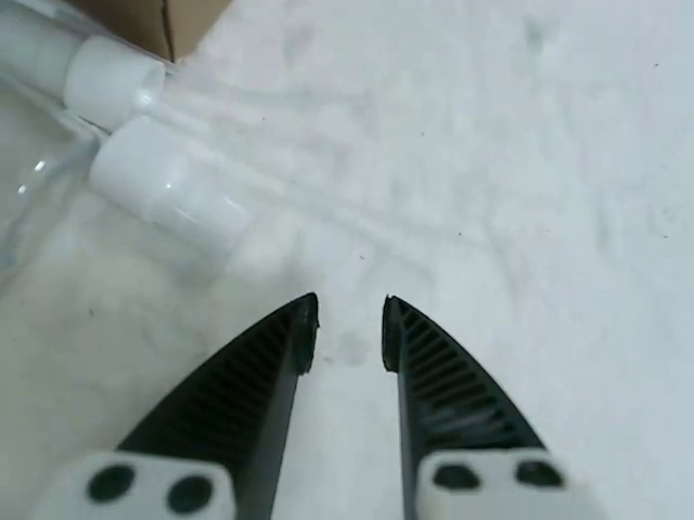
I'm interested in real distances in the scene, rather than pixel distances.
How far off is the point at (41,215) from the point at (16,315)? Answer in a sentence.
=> The direct distance between the point at (16,315) and the point at (41,215) works out to 2.8 cm.
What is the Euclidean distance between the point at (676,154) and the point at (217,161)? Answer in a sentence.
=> The vector from the point at (676,154) to the point at (217,161) has a length of 17.5 cm.
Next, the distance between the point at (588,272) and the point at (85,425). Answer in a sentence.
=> The distance of the point at (588,272) from the point at (85,425) is about 16.6 cm.
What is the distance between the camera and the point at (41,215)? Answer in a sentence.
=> Relative to the camera, the point at (41,215) sits at a depth of 12.8 cm.
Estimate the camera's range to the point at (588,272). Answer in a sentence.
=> In camera coordinates, the point at (588,272) has a depth of 17.6 cm.
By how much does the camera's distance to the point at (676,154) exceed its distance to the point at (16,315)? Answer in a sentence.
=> Compared with the point at (16,315), the point at (676,154) is farther from the lens by 6.4 cm.
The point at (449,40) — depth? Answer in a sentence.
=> Seen from the camera, the point at (449,40) lies at a depth of 17.4 cm.
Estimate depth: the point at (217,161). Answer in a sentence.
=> The z-distance from the camera to the point at (217,161) is 14.7 cm.
